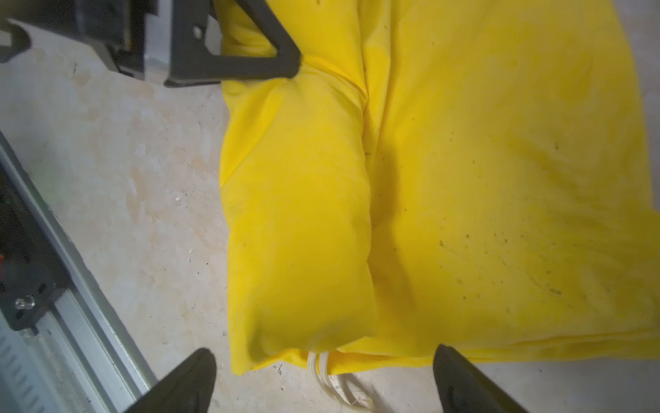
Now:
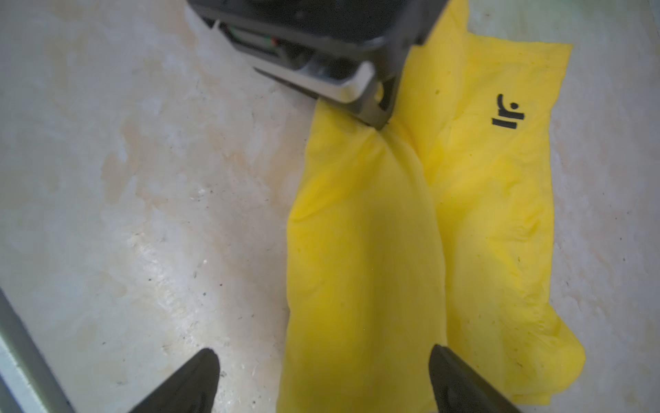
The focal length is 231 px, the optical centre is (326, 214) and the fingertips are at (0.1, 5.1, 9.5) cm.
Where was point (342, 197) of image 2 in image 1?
[251, 149]
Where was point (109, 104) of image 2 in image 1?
[121, 160]
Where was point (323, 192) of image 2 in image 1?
[234, 152]
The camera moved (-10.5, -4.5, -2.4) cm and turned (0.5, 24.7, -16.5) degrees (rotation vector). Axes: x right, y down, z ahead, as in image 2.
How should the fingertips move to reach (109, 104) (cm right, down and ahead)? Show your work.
In image 1: (121, 160)
Lens distortion: small
Without the rotation = (121, 160) rotated by (-0.5, -24.7, 16.5) degrees = (-136, -1)
Shift in x = -136 - 109 = -245 px
Pixels from centre = -136 - 326 = -462 px
Depth = (focal length * move right - pixels from centre * move ahead) / shift = (231 * (-10.5) - (-462) * (-2.4)) / (-245) = (-2425.5 - 1108.8) / (-245) = -3534.3 / (-245) = 14.4 cm
Right of the camera ≈ -13.5 cm
Down from the camera ≈ -6.4 cm
Offset = (right, down, depth) - fingertips = (-13.5, -6.4, 14.4) - (0.1, 5.1, 9.5) = (-13.6, -11.5, 4.9) cm
Would closing now pinch that exact spot? no
